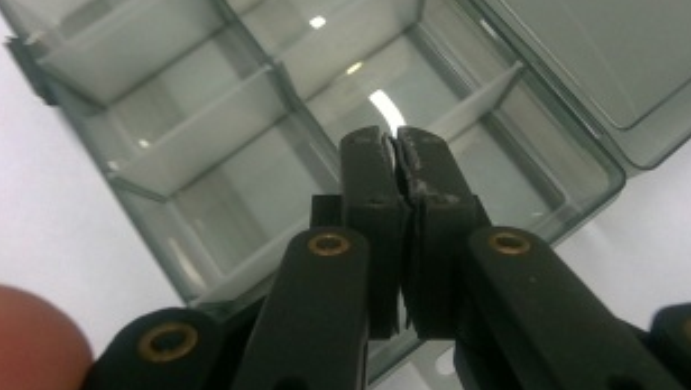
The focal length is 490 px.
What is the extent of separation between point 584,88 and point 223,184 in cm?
14.6

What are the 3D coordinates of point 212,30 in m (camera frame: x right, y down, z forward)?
(-0.055, -0.068, 0.200)

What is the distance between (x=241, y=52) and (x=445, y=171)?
13.7 cm

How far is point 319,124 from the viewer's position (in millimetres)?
194

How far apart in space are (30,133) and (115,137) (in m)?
0.037

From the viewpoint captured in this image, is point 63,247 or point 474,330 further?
point 63,247

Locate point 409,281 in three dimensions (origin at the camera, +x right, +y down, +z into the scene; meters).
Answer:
(0.011, 0.015, 0.084)

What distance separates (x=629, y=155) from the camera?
18.2 cm

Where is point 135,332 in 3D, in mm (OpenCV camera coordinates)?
(-27, 17, 62)

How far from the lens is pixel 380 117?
0.632 feet

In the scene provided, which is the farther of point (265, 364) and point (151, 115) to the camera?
point (151, 115)

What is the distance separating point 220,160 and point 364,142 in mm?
100

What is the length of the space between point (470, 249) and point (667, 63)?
0.545 ft

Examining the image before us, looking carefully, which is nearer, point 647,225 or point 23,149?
point 647,225

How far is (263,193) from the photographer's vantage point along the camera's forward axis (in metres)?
0.191

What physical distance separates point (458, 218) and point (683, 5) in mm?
176

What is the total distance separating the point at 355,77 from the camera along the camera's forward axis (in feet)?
0.643

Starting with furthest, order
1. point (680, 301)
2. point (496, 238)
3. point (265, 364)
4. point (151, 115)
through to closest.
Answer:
point (151, 115)
point (680, 301)
point (496, 238)
point (265, 364)

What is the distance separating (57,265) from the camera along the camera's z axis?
0.632 feet

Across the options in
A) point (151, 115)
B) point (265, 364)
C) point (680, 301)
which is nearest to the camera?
point (265, 364)

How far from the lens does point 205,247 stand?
0.189 meters

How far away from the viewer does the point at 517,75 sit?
0.155m

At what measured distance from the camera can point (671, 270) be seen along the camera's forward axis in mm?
176
